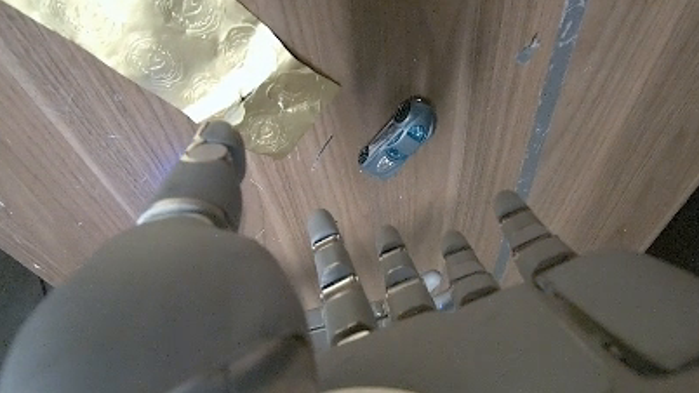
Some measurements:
Prompt: Looking at this photo, would you say the point at <103, 93> is nearer to the camera than the car at <392, 138>?
Response: Yes.

Prompt: please estimate depth for the point at <115, 9>
(Unit: cm) Leave out the unit.
Response: 22.3

Prompt: Out of the point at <560, 171> and the point at <465, 47>, which is closer in?
Response: point at <465, 47>

Prompt: depth from camera for the point at <425, 218>
(Unit: cm) Leave out the unit.
Response: 41.3

